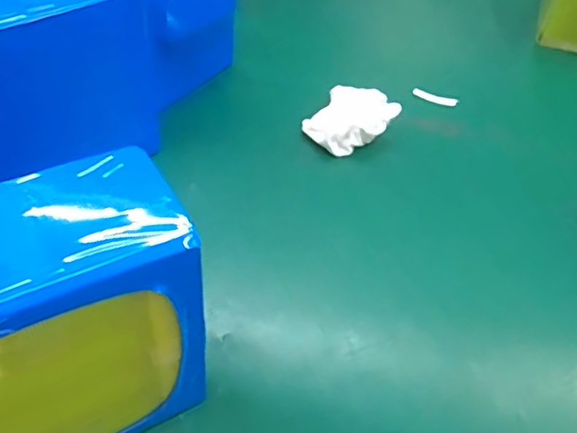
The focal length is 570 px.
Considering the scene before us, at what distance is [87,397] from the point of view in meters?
0.272

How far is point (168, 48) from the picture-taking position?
0.496 metres

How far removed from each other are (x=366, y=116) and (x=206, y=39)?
0.164m

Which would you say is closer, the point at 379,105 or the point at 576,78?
the point at 379,105

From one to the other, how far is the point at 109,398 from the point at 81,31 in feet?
0.952

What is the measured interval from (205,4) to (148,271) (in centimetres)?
33.3

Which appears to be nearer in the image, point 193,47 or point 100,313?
point 100,313

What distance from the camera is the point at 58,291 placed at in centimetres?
21.8

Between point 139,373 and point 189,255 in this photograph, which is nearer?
point 189,255

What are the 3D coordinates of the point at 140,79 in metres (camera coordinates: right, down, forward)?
(-0.130, -0.121, 0.502)

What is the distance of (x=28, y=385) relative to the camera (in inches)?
9.61

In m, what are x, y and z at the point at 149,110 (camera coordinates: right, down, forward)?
(-0.129, -0.099, 0.529)

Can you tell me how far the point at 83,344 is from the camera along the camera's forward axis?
0.801ft

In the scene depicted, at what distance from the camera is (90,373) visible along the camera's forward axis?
0.261m

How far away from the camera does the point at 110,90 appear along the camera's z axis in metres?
0.496

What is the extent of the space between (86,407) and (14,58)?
286mm

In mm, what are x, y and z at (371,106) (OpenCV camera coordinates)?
(75, -99, 513)

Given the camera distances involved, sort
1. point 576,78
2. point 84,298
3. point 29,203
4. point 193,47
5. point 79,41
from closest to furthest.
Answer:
point 84,298 → point 29,203 → point 79,41 → point 193,47 → point 576,78

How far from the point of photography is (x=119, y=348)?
26.0 cm

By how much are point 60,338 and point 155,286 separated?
0.142 feet

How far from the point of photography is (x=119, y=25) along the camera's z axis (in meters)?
0.449

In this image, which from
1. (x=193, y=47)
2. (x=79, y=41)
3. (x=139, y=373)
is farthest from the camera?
(x=193, y=47)

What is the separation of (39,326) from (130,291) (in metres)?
0.036
